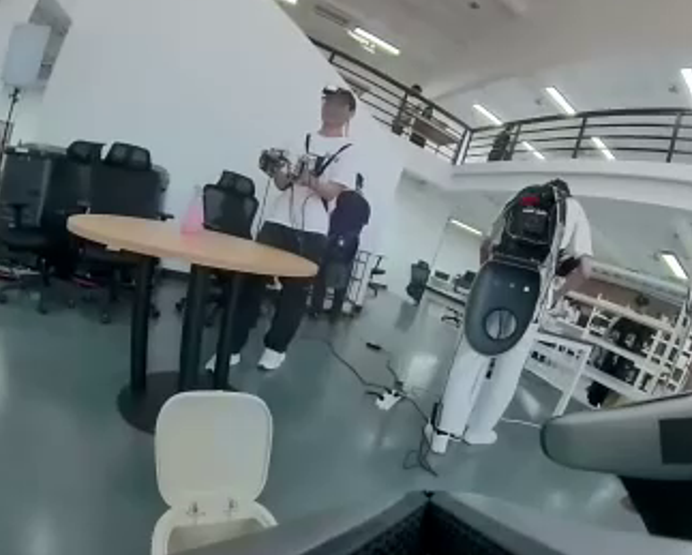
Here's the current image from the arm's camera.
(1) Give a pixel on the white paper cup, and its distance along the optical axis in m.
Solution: I don't see any white paper cup in this image.
(2) What's the camera's distance to the surface at (502, 386)?
Solution: Relative to the camera, the surface at (502, 386) sits at a depth of 1.46m.
(3) Locate a wooden round table with one point.
Solution: (172, 247)
(4) How far off is the surface at (221, 352) from the surface at (453, 463)?
Solution: A straight line from the surface at (453, 463) to the surface at (221, 352) would be 1.27m long.
